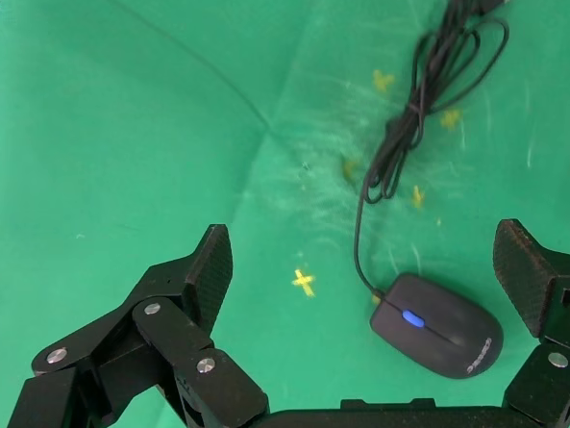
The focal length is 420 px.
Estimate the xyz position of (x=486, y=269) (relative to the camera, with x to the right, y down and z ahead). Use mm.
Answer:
(154, 43, 304)

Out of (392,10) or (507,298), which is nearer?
(392,10)

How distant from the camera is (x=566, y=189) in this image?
0.295 meters

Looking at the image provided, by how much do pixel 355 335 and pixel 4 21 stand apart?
0.922 feet

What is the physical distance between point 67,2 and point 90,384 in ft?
0.707

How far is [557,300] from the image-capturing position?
102mm

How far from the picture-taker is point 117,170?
25.7cm

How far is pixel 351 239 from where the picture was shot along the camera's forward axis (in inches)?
11.25

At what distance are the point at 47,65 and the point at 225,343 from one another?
7.77 inches

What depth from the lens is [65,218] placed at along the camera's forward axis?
26.1 centimetres

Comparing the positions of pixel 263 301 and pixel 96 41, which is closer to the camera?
pixel 96 41

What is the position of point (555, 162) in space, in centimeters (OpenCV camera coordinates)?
(20.0, -3.9, 28.8)

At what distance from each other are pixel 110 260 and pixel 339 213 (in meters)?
0.146

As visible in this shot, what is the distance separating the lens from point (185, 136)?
0.842 ft

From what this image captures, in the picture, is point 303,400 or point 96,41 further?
point 303,400

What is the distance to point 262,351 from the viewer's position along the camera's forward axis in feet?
0.984

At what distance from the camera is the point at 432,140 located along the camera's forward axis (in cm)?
27.5

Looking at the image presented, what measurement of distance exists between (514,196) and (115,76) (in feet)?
0.901

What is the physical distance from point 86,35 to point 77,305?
6.26 inches

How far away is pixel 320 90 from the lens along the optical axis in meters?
0.258

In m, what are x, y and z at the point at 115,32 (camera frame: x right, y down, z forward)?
(-0.091, -0.099, 0.239)
